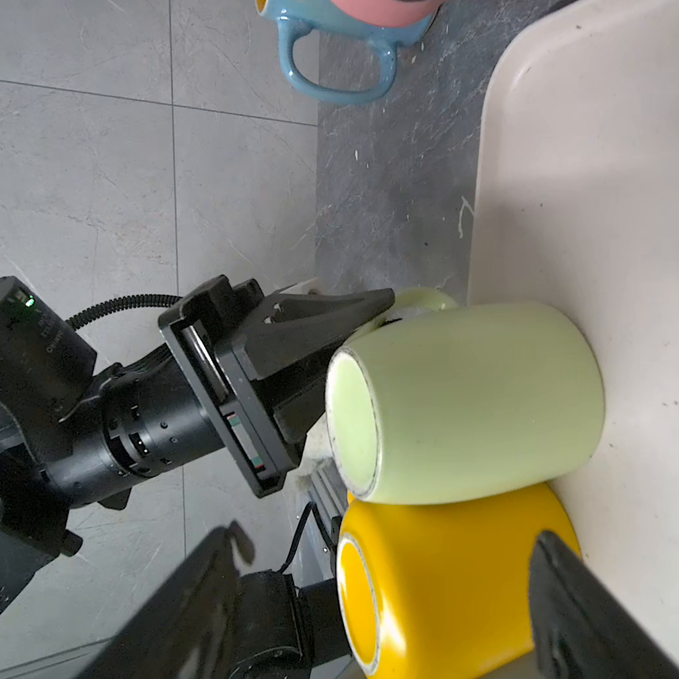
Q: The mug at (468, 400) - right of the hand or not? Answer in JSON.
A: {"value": true}
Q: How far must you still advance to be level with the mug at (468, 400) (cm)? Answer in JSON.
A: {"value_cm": 7.3}
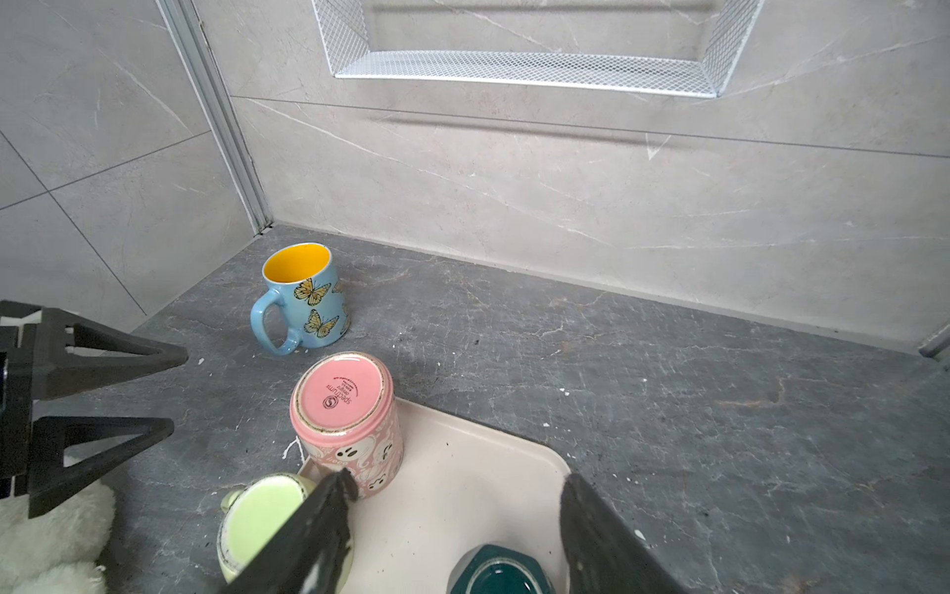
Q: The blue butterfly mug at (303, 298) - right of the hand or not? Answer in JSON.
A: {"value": false}
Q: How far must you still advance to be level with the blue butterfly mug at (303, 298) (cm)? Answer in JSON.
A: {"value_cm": 31.1}
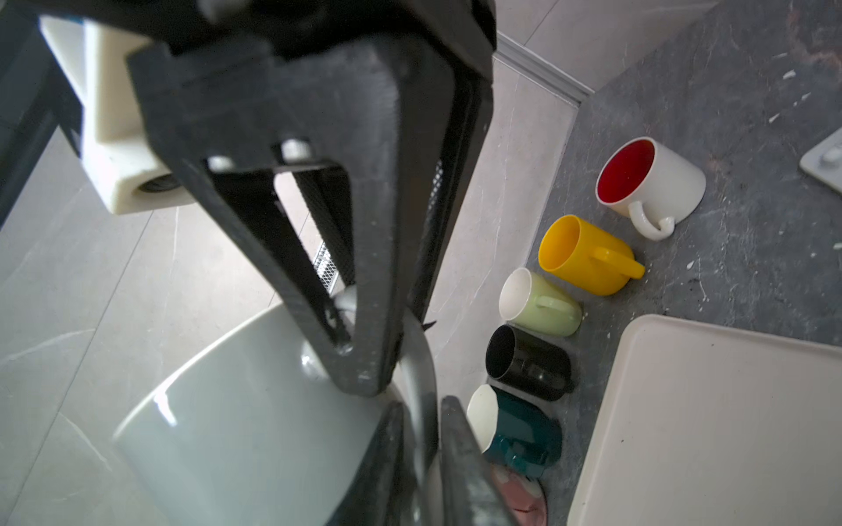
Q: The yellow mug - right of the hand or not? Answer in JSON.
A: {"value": true}
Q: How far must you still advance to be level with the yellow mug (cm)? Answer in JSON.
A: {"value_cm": 26.6}
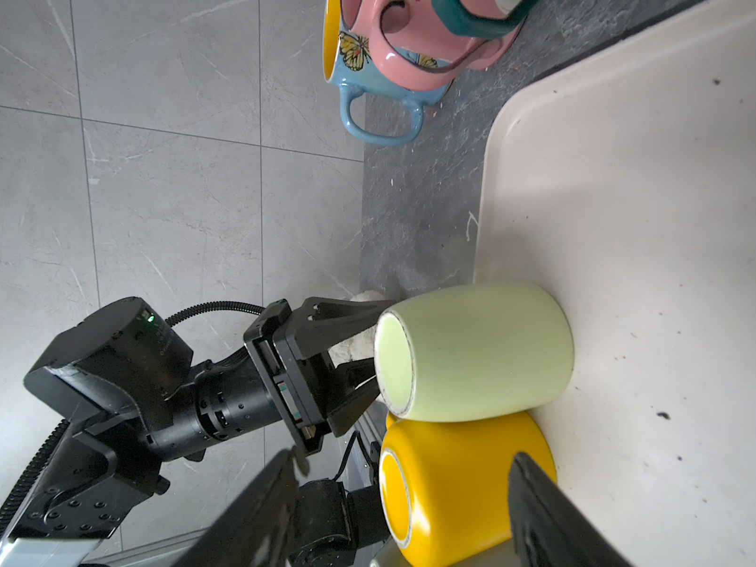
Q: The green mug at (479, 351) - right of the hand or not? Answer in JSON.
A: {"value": true}
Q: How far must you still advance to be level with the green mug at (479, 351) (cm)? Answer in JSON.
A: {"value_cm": 7.8}
